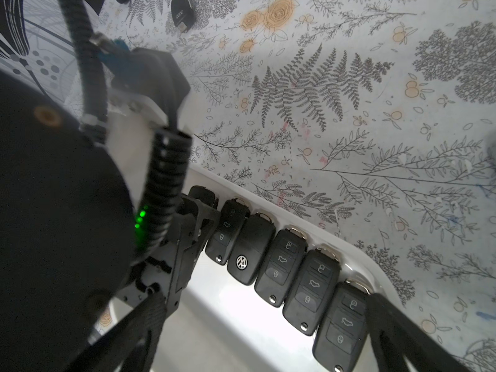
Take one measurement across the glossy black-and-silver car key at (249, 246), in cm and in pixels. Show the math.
Real size ~ 3.4 cm
Endpoints: (235, 240), (265, 254)
Apparent size = sqrt((265 - 235)**2 + (254 - 240)**2) = 33 px
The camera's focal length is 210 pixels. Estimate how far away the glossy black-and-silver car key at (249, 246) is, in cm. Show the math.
Depth = focal length * real size / apparent size = 210 * 3.4 / 33 = 21.6 cm
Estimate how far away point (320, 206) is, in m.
0.210
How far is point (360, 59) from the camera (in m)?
0.222
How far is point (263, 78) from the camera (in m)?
0.267
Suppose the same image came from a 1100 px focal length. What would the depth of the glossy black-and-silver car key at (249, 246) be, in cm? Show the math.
Depth = focal length * real size / apparent size = 1100 * 3.4 / 33 = 113.3 cm
